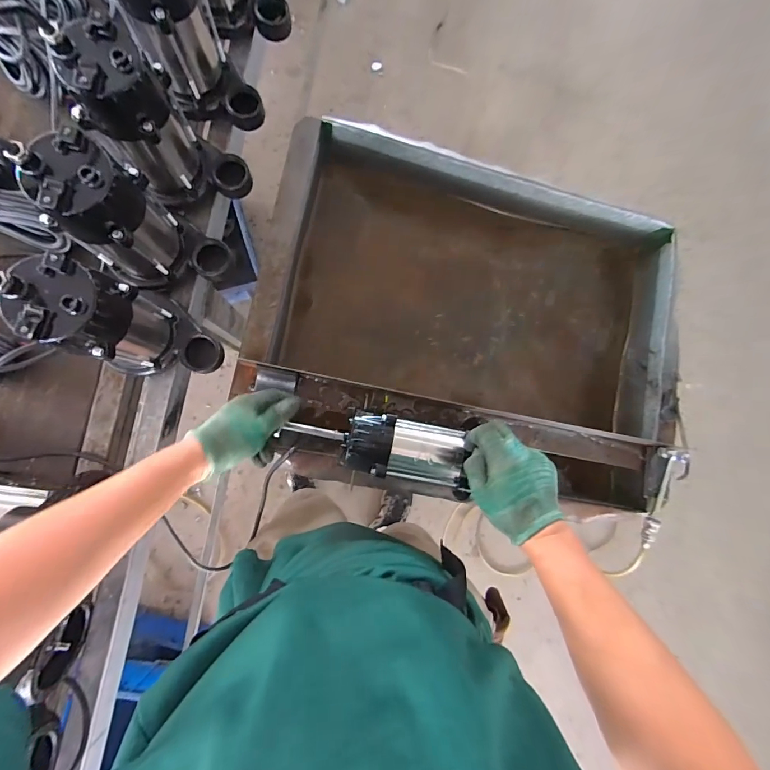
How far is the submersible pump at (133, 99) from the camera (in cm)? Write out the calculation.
Edges: (70, 22), (230, 198)
Real span ≈ 30.4 cm
Apparent span = √((230 − 70)² + (198 − 22)²) = 238 px
Focal length ≈ 370 px
Distance from the camera = focal length × real span / apparent span = 370 × 30.4 / 238 = 47.3 cm
